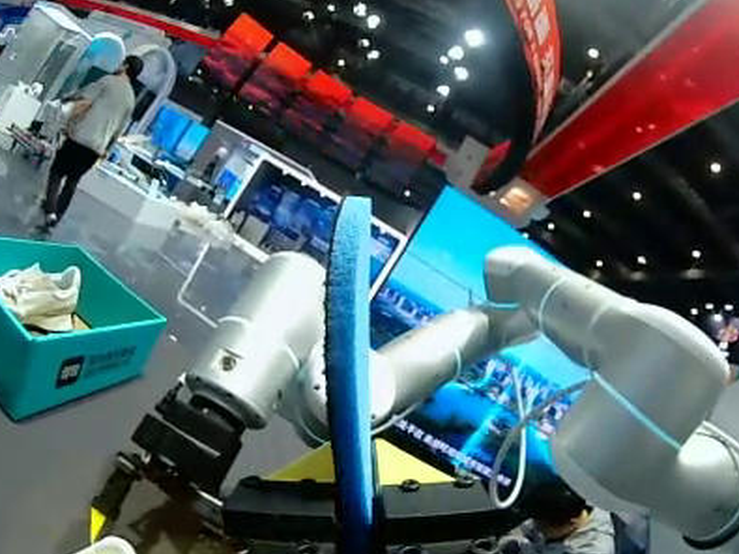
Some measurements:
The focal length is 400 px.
Query: Which object has the greater depth, the spot at pixel x=579, y=154 or the spot at pixel x=244, y=231? Format: JSON
Result: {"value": "spot at pixel x=244, y=231"}
Query: Let me know how far beyond the spot at pixel x=376, y=12 the spot at pixel x=176, y=19 sits along the viewing direction. In m, please. Format: JSON
Result: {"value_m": 0.78}
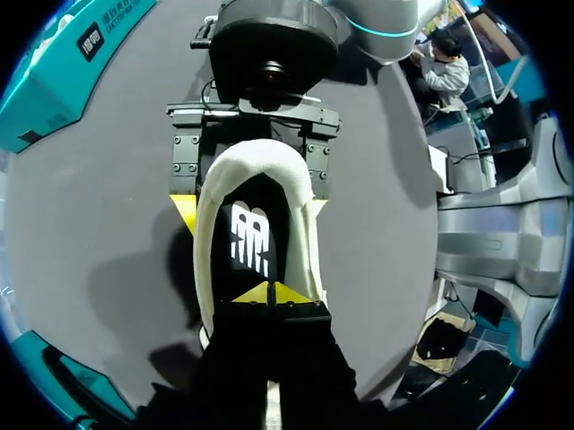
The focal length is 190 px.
Query: Which object has the greater depth, the black insole at pixel x=255, y=243 or the spot at pixel x=387, y=121? Format: JSON
Result: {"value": "spot at pixel x=387, y=121"}
Query: Let me know how far beyond the spot at pixel x=246, y=93 the spot at pixel x=338, y=118 sits along the viewing direction. In m, please. Format: JSON
Result: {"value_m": 0.02}
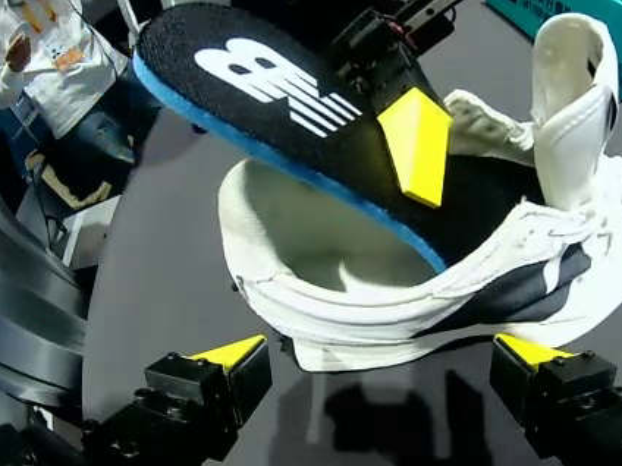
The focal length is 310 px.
Query: Which object has the greater depth, the spot at pixel x=144, y=157 or the spot at pixel x=170, y=242? Format: JSON
Result: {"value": "spot at pixel x=144, y=157"}
Query: Let me know how far beyond the spot at pixel x=228, y=424 the spot at pixel x=154, y=248 sits along the viewing direction. In m, please. Format: JSON
Result: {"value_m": 0.21}
